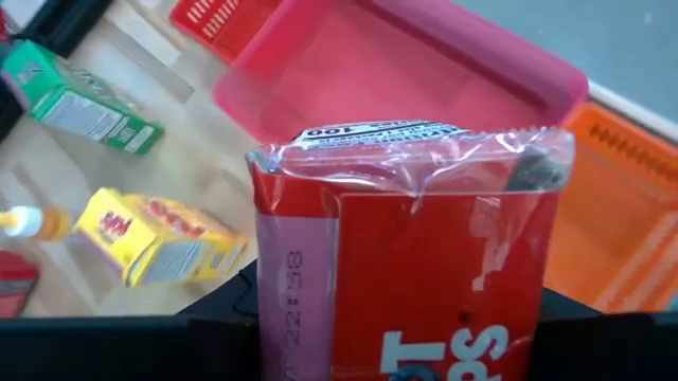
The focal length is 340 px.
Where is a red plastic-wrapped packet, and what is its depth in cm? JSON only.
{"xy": [406, 204], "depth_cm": 4.6}
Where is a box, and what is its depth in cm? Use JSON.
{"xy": [163, 242], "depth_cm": 23.9}
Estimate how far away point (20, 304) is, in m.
0.396
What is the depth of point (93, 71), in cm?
44.8
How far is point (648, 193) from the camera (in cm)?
26.2
